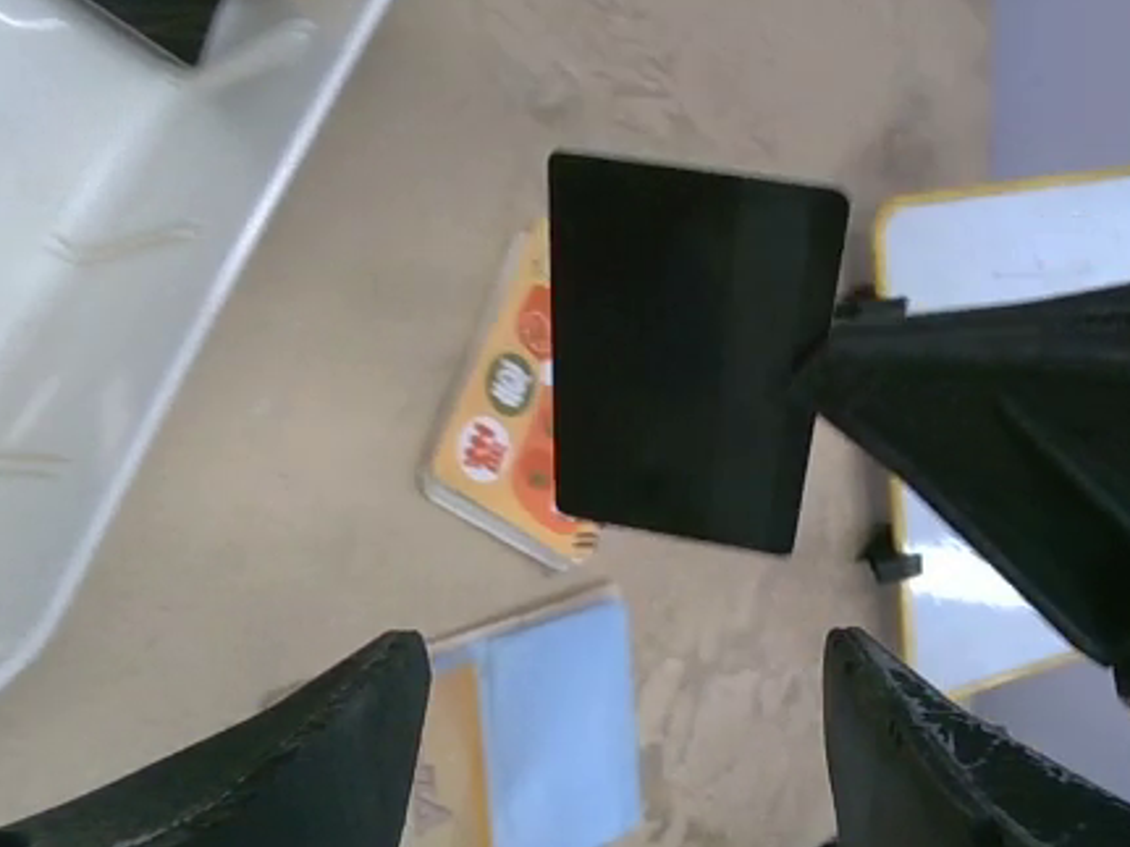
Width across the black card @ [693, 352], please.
4.9 cm
